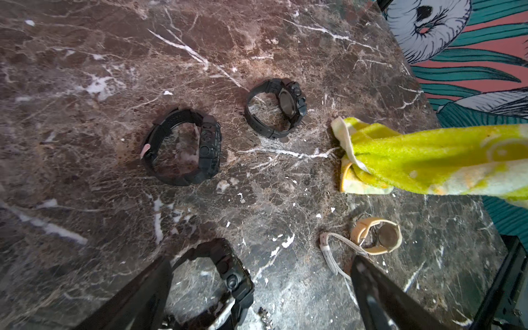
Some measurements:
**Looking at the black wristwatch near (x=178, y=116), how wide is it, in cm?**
about 7 cm

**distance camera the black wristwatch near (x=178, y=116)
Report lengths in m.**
about 0.19 m

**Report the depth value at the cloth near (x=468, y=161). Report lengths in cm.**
about 22 cm

